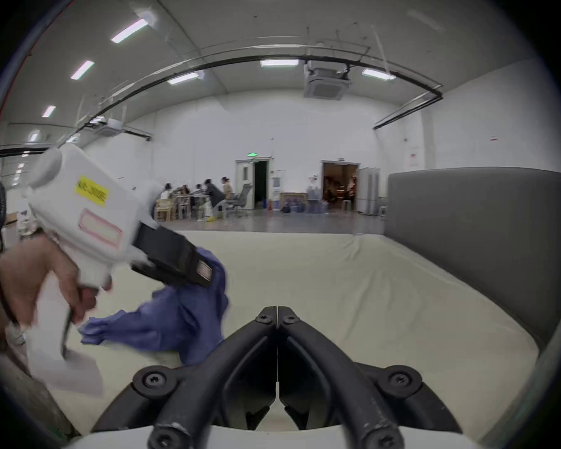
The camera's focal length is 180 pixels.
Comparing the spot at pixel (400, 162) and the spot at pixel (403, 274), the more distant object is the spot at pixel (400, 162).
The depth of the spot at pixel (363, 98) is 6.08 metres.
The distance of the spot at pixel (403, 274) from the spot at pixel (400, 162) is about 8.28 metres.
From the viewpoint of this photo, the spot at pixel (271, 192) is 6.95 metres away.
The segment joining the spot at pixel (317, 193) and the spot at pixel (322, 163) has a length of 1.32 metres.
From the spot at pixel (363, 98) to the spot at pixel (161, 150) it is 9.64 metres.
